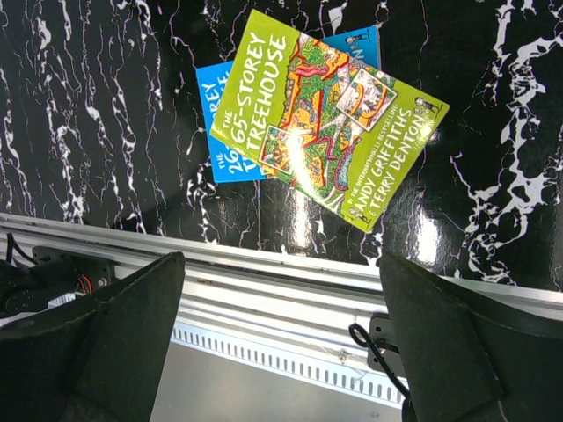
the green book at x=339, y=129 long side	19.5 cm.
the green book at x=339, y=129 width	12.7 cm.
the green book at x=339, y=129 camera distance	31.2 cm.
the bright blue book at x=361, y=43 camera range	31.0 cm.
